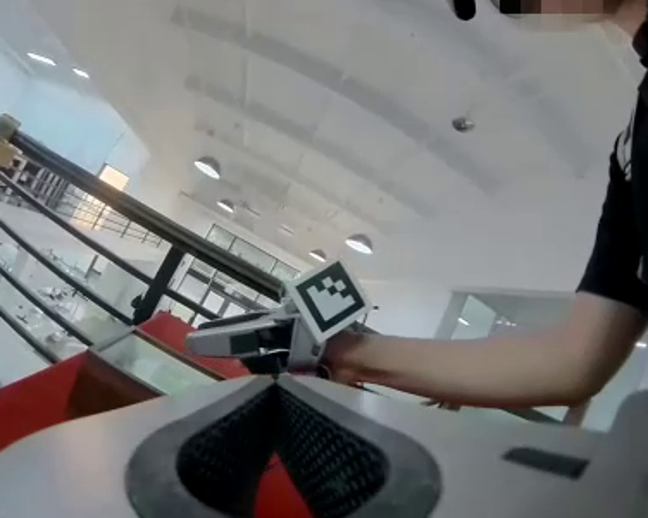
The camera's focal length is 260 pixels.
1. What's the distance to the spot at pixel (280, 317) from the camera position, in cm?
It's roughly 26.0 centimeters from the lens.
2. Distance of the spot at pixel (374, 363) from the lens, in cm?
The camera is 27.2 centimeters from the spot at pixel (374, 363).
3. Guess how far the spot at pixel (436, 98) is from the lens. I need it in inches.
That's 109.6 inches.
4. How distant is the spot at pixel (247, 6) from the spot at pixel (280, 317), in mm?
About 3781 millimeters.
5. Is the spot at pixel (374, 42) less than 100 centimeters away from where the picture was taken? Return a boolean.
False
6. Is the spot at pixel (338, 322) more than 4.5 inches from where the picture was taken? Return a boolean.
True
